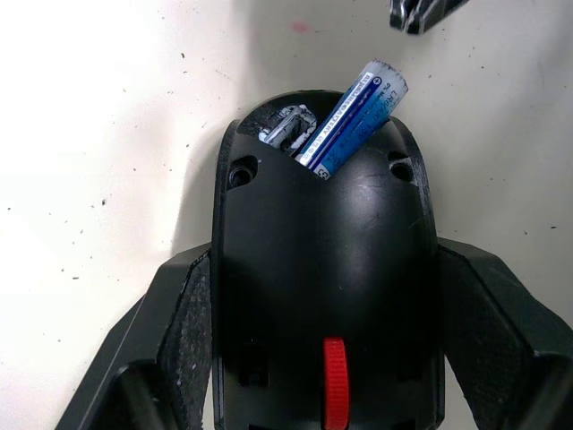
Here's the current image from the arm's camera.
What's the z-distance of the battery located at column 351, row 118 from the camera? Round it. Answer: 4in or so.
